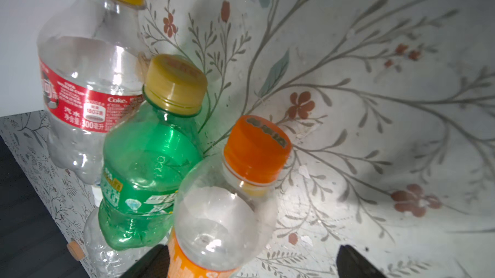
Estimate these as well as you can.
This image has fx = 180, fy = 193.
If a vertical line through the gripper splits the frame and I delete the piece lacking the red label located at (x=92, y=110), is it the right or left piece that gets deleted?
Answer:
right
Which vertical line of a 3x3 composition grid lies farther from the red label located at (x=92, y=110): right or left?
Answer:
right
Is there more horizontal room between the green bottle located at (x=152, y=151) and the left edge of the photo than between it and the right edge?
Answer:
no
